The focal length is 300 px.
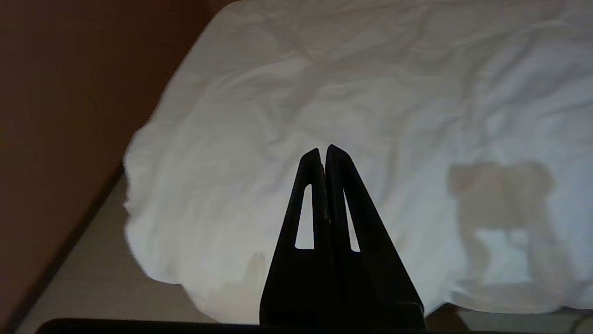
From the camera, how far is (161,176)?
489 mm

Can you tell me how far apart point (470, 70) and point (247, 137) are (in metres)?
0.38

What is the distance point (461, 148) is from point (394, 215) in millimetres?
126

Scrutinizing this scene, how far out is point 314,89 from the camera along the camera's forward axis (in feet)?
1.63

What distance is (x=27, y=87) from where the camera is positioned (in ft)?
3.10

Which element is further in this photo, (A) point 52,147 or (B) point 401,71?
(A) point 52,147

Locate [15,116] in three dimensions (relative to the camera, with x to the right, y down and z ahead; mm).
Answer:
(-851, -168, 909)

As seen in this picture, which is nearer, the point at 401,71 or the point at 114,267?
the point at 401,71

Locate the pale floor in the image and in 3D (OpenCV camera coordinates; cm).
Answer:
[92,279], at (-66.9, 35.1, 98.3)

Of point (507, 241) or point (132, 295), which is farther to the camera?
point (132, 295)

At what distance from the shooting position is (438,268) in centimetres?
38.0

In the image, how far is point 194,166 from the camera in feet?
1.56

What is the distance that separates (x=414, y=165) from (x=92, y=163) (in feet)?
4.07

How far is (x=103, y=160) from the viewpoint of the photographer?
48.48 inches

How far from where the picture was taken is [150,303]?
0.90 meters

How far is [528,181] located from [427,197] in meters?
0.13

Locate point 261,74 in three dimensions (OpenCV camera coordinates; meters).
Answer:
(-0.066, -0.184, 0.568)

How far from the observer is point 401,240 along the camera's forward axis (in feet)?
1.27
